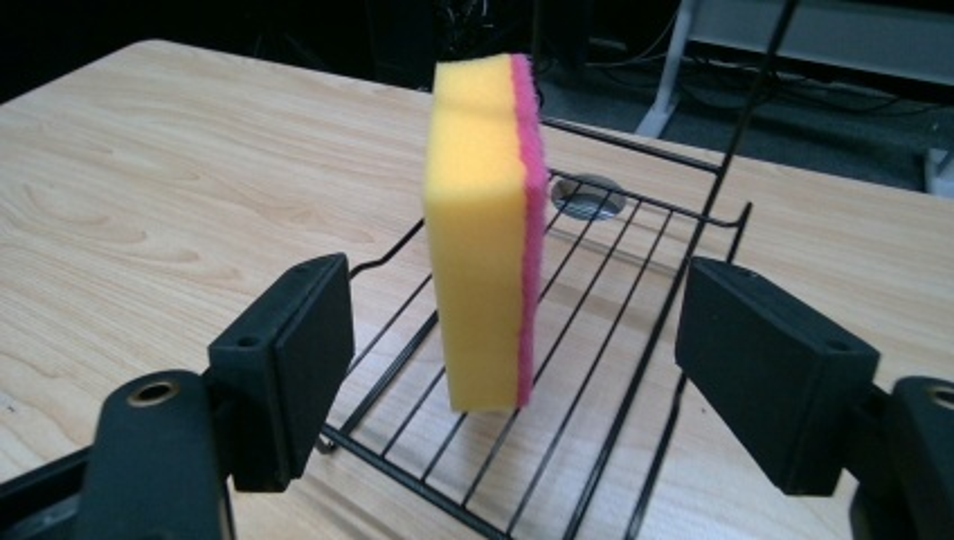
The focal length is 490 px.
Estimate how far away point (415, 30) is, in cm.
121.4
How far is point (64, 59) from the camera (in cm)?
96.0
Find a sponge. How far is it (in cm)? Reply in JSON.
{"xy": [484, 185], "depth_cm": 11.5}
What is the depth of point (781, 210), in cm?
31.2
